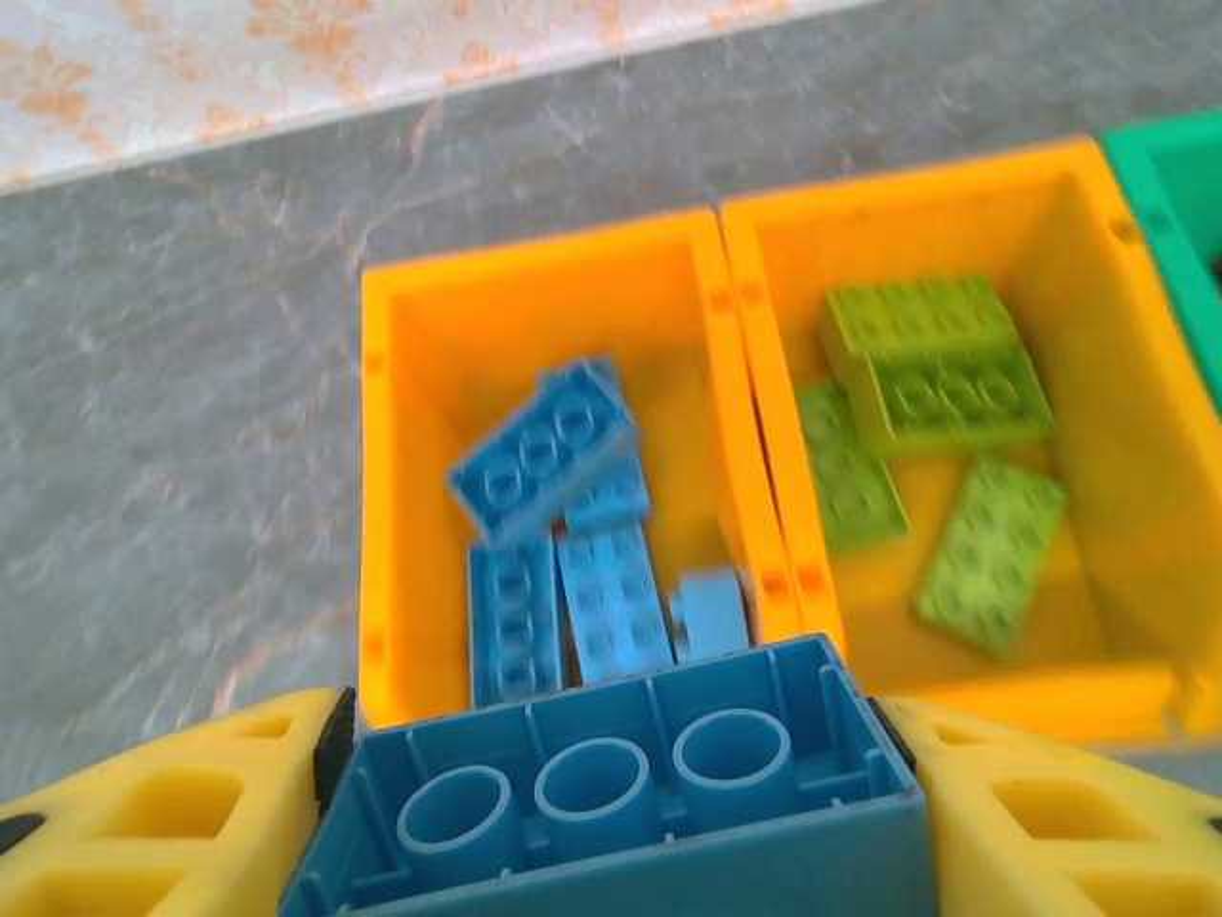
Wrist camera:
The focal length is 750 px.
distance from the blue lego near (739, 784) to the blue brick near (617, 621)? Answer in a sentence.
The vector from the blue lego near (739, 784) to the blue brick near (617, 621) has a length of 186 mm.

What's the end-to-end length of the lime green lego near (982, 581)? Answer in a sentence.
Tip to tip, the lime green lego near (982, 581) measures about 64 mm.

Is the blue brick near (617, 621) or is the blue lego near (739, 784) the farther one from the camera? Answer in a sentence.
Of the blue brick near (617, 621) and the blue lego near (739, 784), the camera is farther from the blue brick.

